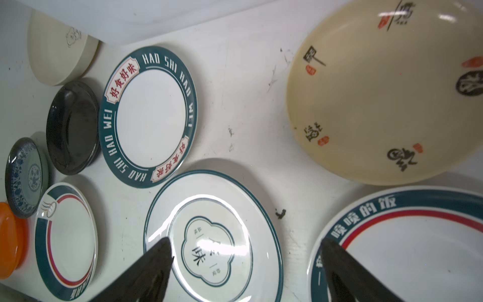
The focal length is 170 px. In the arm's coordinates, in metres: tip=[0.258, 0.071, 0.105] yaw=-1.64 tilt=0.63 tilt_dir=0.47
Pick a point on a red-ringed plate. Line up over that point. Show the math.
Red-ringed plate: at (418, 248)
Where the gripper would land: (273, 204)
Offset right in the image ~ 0.123 m
Offset up in the image ~ -0.026 m
Image right, in the arm's axes = (cos(yaw), sin(yaw)) = (cos(-1.64), sin(-1.64)) = (-0.069, -0.998)
Image up, in the arm's axes = (-sin(yaw), cos(yaw)) = (0.998, -0.069)
Move = offset right * image right + offset up * image up = 0.123 * (-0.069, -0.998) + (-0.026) * (0.998, -0.069) = (-0.034, -0.121) m
New position = tip + move = (0.258, 0.071) + (-0.034, -0.121) = (0.224, -0.050) m
Distance to move = sqrt((-0.034)**2 + (-0.121)**2) = 0.126 m
Already lined up (within 0.02 m)? 0.126 >= 0.02, so no
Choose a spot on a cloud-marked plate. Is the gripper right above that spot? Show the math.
Cloud-marked plate: at (212, 235)
Where the gripper would land: (273, 204)
Offset right in the image ~ -0.075 m
Offset up in the image ~ -0.041 m
Image right, in the arm's axes = (cos(yaw), sin(yaw)) = (cos(-1.64), sin(-1.64)) = (-0.069, -0.998)
Image up, in the arm's axes = (-sin(yaw), cos(yaw)) = (0.998, -0.069)
Move = offset right * image right + offset up * image up = -0.075 * (-0.069, -0.998) + (-0.041) * (0.998, -0.069) = (-0.036, 0.078) m
New position = tip + move = (0.258, 0.071) + (-0.036, 0.078) = (0.222, 0.149) m
Distance to move = sqrt((-0.036)**2 + 0.078**2) = 0.086 m
Lined up (within 0.02 m)? 0.086 >= 0.02, so no
